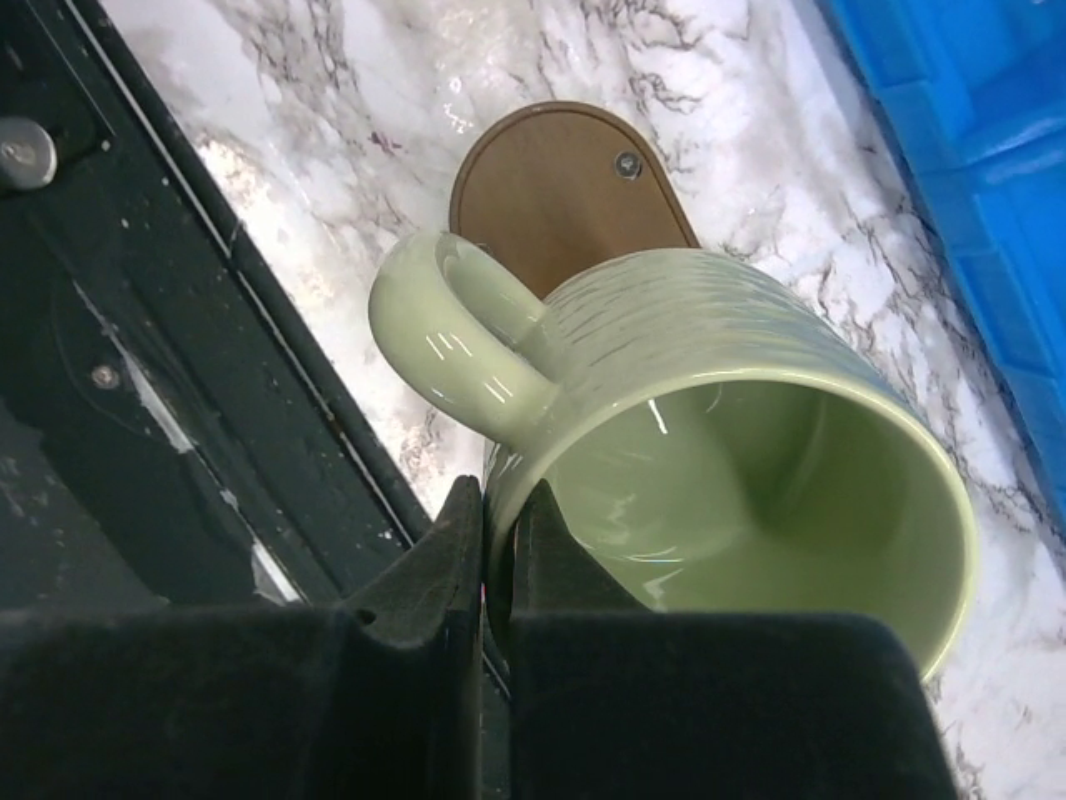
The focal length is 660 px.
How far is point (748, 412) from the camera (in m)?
0.18
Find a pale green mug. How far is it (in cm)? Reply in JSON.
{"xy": [720, 449], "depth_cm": 18.4}
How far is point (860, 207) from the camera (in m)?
0.33
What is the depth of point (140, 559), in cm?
33.0
